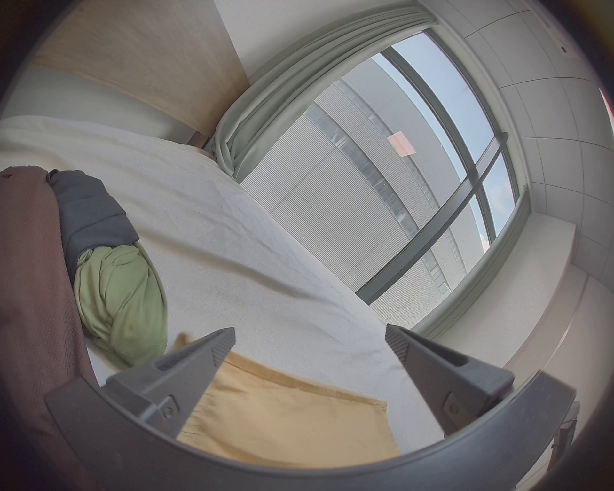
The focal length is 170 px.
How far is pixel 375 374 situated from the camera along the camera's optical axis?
415 millimetres

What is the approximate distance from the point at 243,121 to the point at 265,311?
3.063ft

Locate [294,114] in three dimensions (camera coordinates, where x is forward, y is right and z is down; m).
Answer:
(0.797, -0.068, -0.754)

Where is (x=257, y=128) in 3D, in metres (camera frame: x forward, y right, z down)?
(0.777, -0.268, -0.647)

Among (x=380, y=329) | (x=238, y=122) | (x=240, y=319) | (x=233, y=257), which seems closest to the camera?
(x=240, y=319)

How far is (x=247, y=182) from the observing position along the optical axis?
1.005 meters

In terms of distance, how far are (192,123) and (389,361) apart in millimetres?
1417

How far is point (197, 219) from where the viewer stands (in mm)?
338

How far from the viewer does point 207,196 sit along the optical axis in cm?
46.5

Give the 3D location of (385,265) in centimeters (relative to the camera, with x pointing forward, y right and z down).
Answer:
(132.9, 67.2, 16.8)

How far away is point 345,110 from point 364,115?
143mm

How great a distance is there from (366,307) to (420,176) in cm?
111.5

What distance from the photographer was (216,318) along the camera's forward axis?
8.26 inches

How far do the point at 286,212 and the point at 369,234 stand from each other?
64.3 centimetres

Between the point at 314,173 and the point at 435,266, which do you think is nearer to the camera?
the point at 314,173

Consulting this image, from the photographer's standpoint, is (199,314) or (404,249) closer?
(199,314)

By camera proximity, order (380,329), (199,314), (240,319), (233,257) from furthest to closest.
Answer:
(380,329), (233,257), (240,319), (199,314)

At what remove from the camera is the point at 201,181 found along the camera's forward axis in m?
0.505

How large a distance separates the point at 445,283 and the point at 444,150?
4.148 ft

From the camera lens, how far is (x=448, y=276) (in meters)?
1.324

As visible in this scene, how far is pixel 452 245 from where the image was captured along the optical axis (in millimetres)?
1229

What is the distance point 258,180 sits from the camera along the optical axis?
1.013 meters

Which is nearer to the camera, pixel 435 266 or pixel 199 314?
pixel 199 314
